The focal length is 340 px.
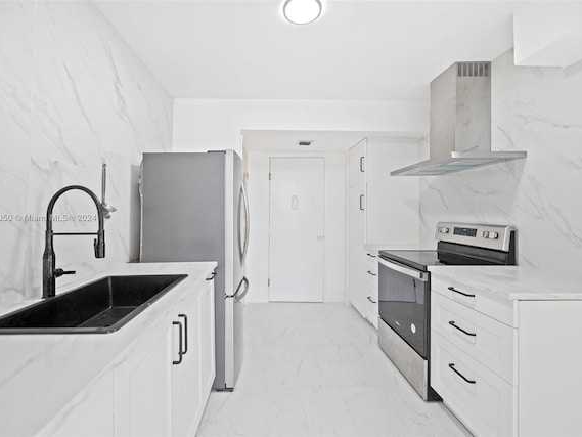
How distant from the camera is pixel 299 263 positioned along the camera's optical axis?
4.82 metres

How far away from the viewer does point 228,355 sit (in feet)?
7.73

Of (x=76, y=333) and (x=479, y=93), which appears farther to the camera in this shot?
(x=479, y=93)

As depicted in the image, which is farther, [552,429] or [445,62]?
[445,62]

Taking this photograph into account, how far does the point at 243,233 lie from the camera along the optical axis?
2599 mm

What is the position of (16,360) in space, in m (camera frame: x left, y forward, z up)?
(0.62, 0.78, -0.32)

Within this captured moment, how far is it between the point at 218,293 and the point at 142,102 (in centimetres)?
155

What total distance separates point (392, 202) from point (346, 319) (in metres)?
1.46

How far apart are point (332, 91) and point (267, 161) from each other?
180cm

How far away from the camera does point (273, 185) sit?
4.80 m

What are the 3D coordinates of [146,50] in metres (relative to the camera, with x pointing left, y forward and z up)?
(1.02, 2.43, 1.19)

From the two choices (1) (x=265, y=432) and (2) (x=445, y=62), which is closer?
(1) (x=265, y=432)

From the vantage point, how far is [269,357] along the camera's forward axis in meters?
2.92

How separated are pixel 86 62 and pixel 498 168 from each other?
2.69 metres

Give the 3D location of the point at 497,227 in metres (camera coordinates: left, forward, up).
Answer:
(-1.42, 2.35, -0.06)

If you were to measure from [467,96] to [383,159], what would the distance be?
1.33m

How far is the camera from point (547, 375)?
1459 millimetres

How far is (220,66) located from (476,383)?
8.78 feet

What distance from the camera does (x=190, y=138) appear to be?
134 inches

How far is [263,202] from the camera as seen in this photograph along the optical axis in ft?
15.7

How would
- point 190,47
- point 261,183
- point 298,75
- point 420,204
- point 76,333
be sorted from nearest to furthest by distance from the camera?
point 76,333
point 190,47
point 298,75
point 420,204
point 261,183

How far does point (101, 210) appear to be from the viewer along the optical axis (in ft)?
4.54

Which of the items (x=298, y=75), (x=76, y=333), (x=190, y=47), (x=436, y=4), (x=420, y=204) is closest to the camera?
(x=76, y=333)
